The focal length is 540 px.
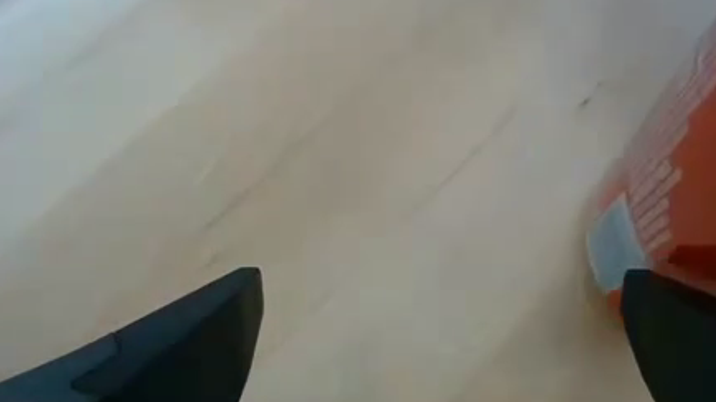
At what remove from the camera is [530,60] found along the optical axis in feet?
0.596

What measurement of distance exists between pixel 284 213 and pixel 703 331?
129mm

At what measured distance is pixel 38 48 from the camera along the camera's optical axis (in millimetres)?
224

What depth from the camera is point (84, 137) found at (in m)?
0.205

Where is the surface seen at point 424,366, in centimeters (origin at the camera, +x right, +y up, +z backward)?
(2.0, -4.9, -15.7)

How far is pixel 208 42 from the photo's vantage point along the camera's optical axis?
8.24 inches

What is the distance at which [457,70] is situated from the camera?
0.609ft

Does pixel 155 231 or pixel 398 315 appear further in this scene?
pixel 155 231

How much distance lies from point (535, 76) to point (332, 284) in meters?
0.098

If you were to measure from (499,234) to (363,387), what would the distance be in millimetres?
62

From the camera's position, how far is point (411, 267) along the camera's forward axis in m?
0.167

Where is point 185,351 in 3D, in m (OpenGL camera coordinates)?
(-0.024, -0.021, -0.077)

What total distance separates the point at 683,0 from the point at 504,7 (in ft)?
0.203

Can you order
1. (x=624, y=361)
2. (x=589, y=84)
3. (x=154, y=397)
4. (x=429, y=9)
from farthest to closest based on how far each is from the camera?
(x=429, y=9) > (x=589, y=84) > (x=624, y=361) > (x=154, y=397)

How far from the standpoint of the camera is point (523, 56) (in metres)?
0.183

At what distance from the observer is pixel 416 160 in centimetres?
17.8

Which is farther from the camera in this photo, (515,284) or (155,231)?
(155,231)

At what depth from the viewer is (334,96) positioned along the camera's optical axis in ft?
0.628

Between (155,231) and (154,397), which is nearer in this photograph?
(154,397)

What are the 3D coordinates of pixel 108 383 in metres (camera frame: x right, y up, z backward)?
(-0.029, -0.021, -0.063)

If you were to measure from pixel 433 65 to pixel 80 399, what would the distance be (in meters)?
0.157

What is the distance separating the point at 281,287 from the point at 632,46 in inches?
5.64

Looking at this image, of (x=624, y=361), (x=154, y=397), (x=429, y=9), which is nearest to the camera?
(x=154, y=397)
